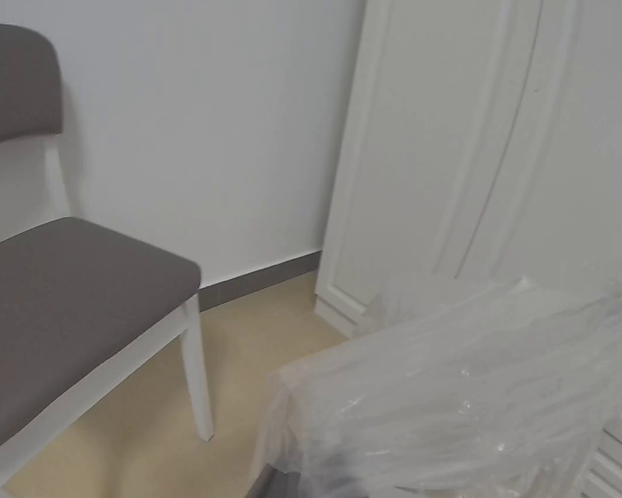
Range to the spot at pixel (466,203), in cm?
I'd say 59.0 cm.
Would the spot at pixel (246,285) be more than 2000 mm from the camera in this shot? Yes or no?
No.
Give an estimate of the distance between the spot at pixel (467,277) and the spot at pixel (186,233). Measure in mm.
Around 730 mm, point to point.
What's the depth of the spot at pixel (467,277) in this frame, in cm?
Roughly 62.0 cm from the viewpoint.
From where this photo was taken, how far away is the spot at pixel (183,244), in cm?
Somewhere near 81.9 cm.
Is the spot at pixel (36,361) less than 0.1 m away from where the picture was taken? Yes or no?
No.
